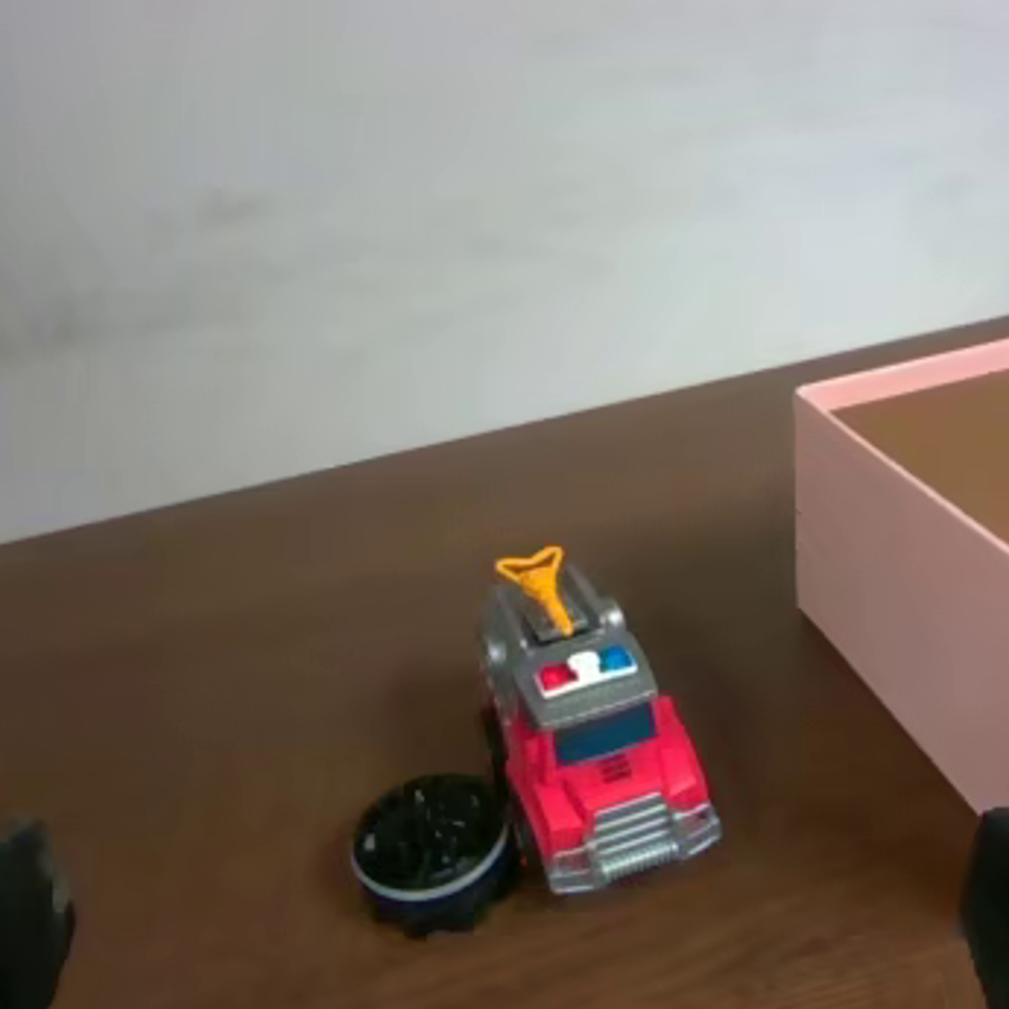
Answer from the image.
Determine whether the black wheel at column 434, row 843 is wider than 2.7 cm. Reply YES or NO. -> YES
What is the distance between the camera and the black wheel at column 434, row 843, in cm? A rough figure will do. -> The z-distance from the camera to the black wheel at column 434, row 843 is 30 cm.
